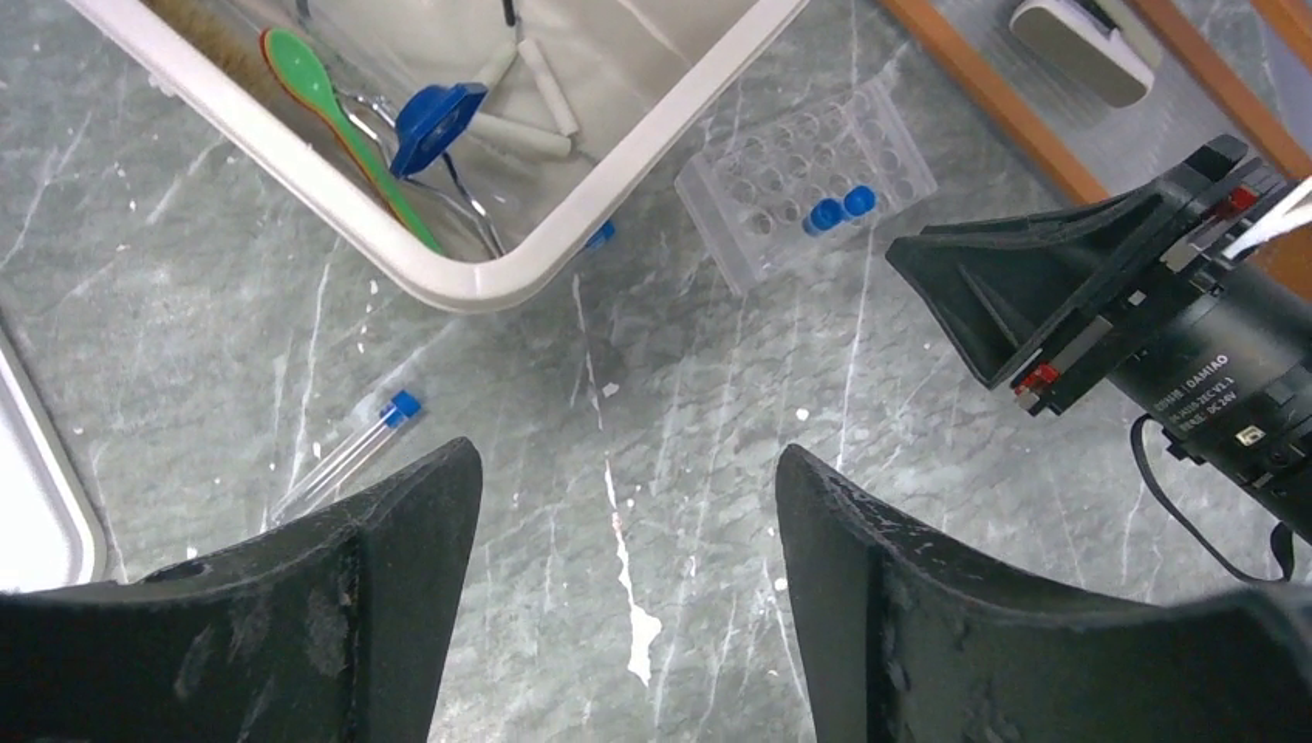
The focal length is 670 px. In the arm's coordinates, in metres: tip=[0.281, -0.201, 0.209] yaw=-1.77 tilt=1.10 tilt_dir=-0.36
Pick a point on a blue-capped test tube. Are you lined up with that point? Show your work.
Blue-capped test tube: at (348, 457)
Spot straight below the gripper: (524, 479)
Gap right in the picture ≈ -0.083 m
Gap up in the picture ≈ 0.009 m
Picture right, in the arm's axes = (cos(yaw), sin(yaw)) = (cos(-1.77), sin(-1.77)) = (-0.198, -0.980)
Picture up, in the arm's axes = (-sin(yaw), cos(yaw)) = (0.980, -0.198)
Move = gap right * picture right + gap up * picture up = -0.083 * (-0.198, -0.980) + 0.009 * (0.980, -0.198) = (0.025, 0.080) m
New position = tip + move = (0.281, -0.201) + (0.025, 0.080) = (0.306, -0.121) m
Length of the move = sqrt(0.025^2 + 0.080^2) = 0.084 m
Lined up (within 0.02 m)? 0.084 >= 0.02, so no
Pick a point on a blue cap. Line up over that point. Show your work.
Blue cap: at (859, 202)
Spot straight below the gripper: (524, 479)
Gap right in the picture ≈ 0.138 m
Gap up in the picture ≈ 0.127 m
Picture right, in the arm's axes = (cos(yaw), sin(yaw)) = (cos(-1.77), sin(-1.77)) = (-0.198, -0.980)
Picture up, in the arm's axes = (-sin(yaw), cos(yaw)) = (0.980, -0.198)
Move = gap right * picture right + gap up * picture up = 0.138 * (-0.198, -0.980) + 0.127 * (0.980, -0.198) = (0.097, -0.160) m
New position = tip + move = (0.281, -0.201) + (0.097, -0.160) = (0.378, -0.361) m
Length of the move = sqrt(0.097^2 + (-0.160)^2) = 0.187 m
Lined up already (within 0.02 m)? 0.187 >= 0.02, so no
